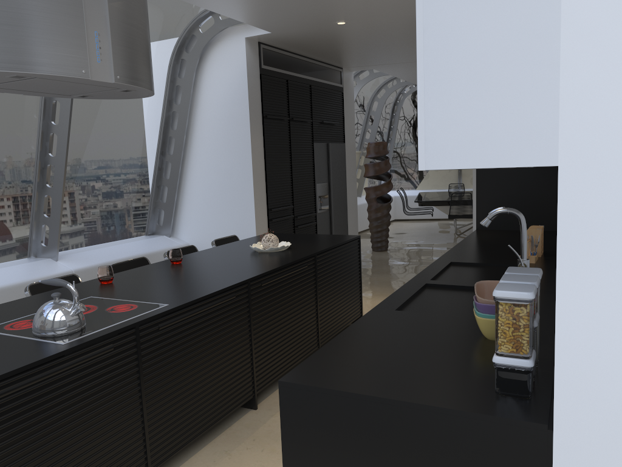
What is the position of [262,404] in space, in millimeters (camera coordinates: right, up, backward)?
(-319, -1115, -3513)

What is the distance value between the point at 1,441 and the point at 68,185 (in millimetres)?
3934

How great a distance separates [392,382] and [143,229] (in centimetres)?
541

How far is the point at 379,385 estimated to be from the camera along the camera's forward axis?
1.68 metres

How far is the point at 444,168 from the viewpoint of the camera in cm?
142

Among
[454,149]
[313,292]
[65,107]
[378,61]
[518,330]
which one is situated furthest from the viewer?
[378,61]

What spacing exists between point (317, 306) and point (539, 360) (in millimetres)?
2504

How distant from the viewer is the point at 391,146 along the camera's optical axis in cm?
1308

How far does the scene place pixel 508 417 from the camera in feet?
4.73

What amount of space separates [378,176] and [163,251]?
436 cm

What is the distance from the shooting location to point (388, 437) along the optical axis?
1.60 metres

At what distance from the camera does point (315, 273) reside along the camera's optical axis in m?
4.18

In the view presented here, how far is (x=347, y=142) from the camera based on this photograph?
822 centimetres

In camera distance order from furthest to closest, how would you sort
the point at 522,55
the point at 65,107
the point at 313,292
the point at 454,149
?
the point at 65,107, the point at 313,292, the point at 454,149, the point at 522,55

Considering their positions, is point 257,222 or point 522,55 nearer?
point 522,55

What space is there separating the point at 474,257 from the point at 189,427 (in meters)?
2.14

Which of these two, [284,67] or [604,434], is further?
[284,67]

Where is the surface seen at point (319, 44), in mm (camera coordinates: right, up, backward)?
(103, 2206, -6300)

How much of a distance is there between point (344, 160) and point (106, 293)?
5.47m

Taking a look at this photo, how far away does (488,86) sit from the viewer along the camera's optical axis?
135 cm

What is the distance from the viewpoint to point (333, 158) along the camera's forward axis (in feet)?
25.4

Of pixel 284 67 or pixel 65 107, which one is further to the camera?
pixel 284 67

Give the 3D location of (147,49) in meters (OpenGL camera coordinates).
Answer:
(-0.81, 0.92, -2.69)
